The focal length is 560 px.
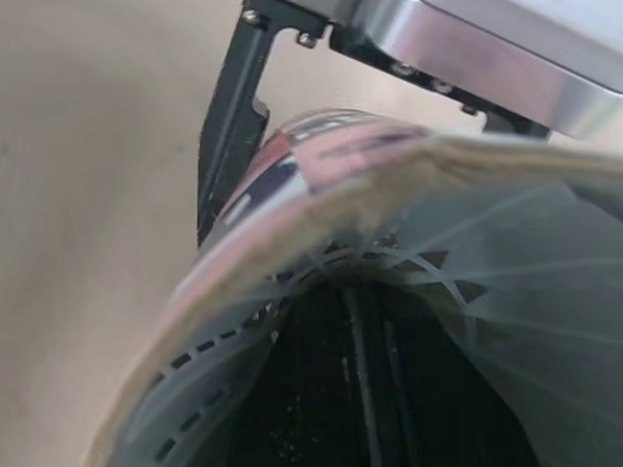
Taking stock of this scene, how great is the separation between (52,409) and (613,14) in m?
0.152

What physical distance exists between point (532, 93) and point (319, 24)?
0.067 meters

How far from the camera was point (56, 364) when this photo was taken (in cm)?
15.4

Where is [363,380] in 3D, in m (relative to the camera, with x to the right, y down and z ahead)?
(0.006, 0.017, 0.064)

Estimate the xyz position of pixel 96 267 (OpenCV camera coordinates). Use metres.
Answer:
(-0.066, 0.011, 0.172)

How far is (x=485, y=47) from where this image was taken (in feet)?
0.248

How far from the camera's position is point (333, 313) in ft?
0.244

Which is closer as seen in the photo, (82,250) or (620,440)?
(620,440)

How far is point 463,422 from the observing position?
61mm

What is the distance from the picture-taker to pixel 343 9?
128 mm

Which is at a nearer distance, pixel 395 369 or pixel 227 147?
pixel 395 369

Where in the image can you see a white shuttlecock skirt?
[562, 290]

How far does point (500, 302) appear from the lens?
0.093 m

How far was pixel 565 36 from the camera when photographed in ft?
0.231

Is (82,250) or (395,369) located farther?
(82,250)

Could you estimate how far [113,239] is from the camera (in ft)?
0.586

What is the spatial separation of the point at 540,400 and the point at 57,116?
0.178 m

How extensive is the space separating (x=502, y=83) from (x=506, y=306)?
0.120 feet
